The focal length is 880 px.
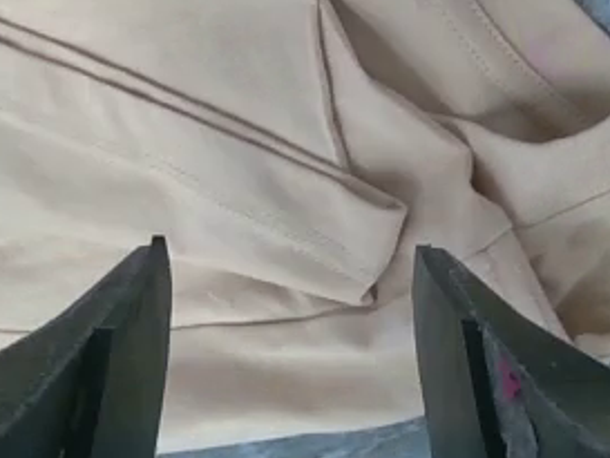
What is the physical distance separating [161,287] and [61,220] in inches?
5.86

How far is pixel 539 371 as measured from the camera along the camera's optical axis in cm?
9.1

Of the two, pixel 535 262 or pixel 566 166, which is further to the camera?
pixel 535 262

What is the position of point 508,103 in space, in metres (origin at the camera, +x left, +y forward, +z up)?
(-0.055, 0.236, 0.034)

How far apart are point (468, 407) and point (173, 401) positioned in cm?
19.9

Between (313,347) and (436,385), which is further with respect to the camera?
(313,347)

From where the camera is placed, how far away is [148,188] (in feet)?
0.86

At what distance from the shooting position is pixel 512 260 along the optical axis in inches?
9.37

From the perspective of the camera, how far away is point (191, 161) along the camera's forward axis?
0.840 feet

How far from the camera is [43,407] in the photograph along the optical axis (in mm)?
83

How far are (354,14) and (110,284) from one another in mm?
138

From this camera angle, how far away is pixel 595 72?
0.23m

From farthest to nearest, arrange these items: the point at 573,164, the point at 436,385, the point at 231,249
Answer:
the point at 231,249 > the point at 573,164 > the point at 436,385

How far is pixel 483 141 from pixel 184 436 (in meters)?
0.14

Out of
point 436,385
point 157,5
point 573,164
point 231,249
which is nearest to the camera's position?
point 436,385

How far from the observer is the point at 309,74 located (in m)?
0.24

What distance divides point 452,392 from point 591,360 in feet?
0.07

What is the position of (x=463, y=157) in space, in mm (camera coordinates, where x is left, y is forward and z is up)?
(-43, 238, 20)

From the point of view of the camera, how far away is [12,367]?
0.09m

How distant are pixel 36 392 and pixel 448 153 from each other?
17.0cm

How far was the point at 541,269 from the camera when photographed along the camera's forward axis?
9.63 inches

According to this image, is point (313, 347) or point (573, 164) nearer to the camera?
point (573, 164)

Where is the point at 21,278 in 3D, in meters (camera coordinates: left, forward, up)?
(0.095, 0.296, -0.016)
